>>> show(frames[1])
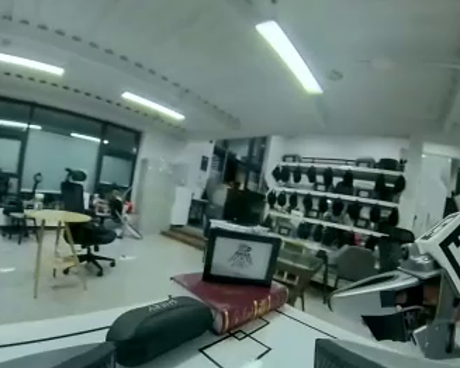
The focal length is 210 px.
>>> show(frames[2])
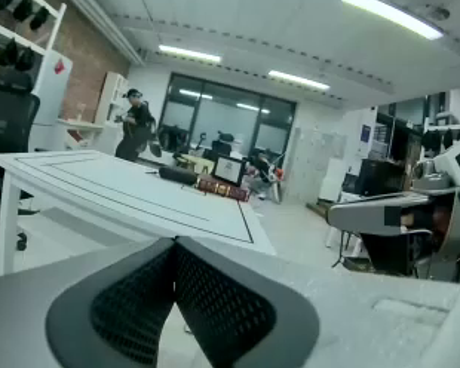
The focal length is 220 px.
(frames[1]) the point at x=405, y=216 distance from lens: 2.65 meters
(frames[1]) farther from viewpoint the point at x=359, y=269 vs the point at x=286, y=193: The point at x=286, y=193
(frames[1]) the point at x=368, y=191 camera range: 2.66 meters
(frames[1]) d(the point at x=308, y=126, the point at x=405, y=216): 2.43 meters
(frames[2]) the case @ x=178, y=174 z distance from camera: 0.92 meters
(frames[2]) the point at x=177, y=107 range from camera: 4.64 meters
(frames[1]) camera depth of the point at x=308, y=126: 4.21 meters
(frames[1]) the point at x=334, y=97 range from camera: 2.88 meters
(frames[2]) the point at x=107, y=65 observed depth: 3.83 meters
